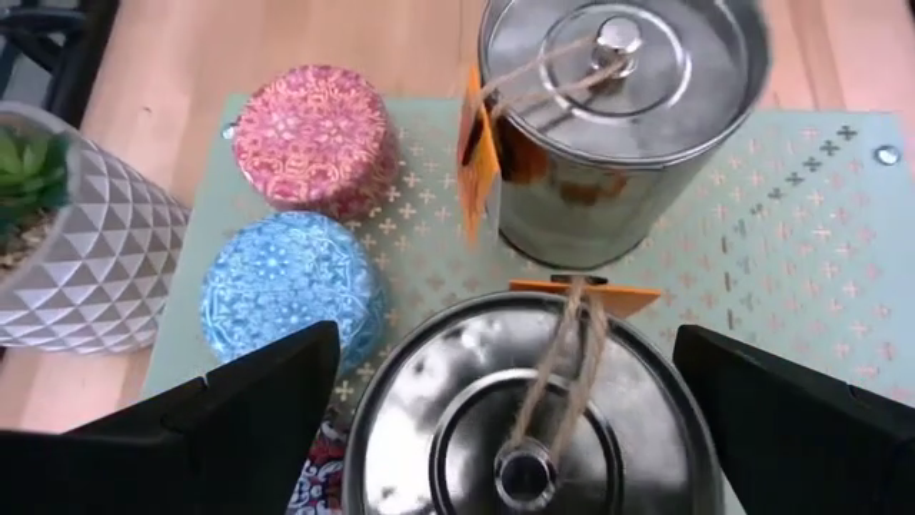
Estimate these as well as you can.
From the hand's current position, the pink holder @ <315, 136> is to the left.
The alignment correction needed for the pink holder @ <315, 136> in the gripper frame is 6.8 centimeters to the left and 4.0 centimeters up.
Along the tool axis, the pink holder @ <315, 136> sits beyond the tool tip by 9.0 centimeters.
